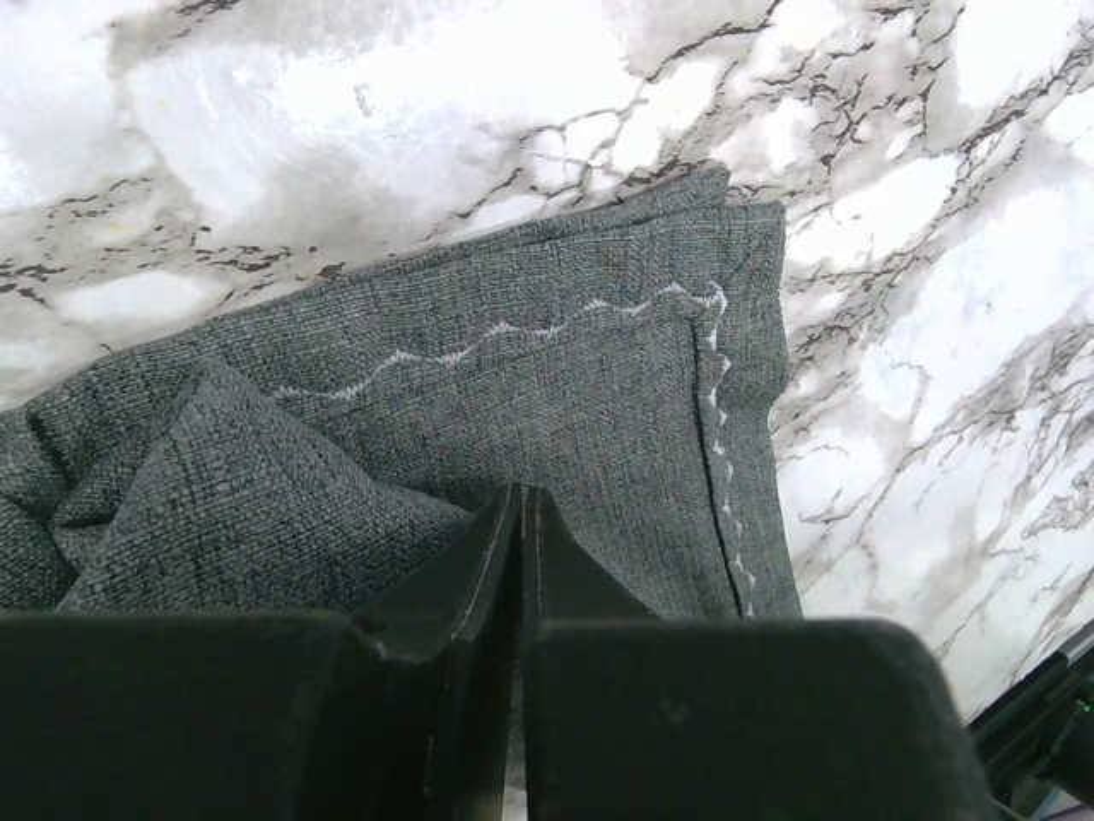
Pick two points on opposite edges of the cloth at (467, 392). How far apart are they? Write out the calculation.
Actual span ~ 17.1 cm
Edge pixels: (47, 392), (778, 392)
Span in the image = 778 - 47 = 731 px
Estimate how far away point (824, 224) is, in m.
0.188
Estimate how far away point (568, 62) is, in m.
0.137
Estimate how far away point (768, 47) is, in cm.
15.9
